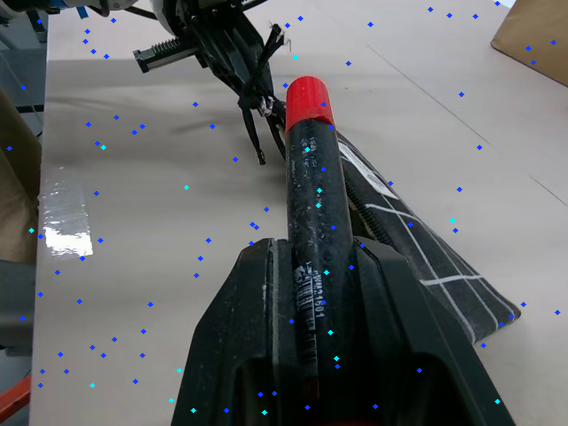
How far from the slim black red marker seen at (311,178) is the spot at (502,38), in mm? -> 580
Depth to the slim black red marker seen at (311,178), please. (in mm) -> 98
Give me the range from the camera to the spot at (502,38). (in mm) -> 512
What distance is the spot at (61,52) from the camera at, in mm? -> 368
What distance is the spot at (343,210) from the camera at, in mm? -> 92
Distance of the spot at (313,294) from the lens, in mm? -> 72
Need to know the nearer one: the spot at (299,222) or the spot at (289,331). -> spot at (289,331)
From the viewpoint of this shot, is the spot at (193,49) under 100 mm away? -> No
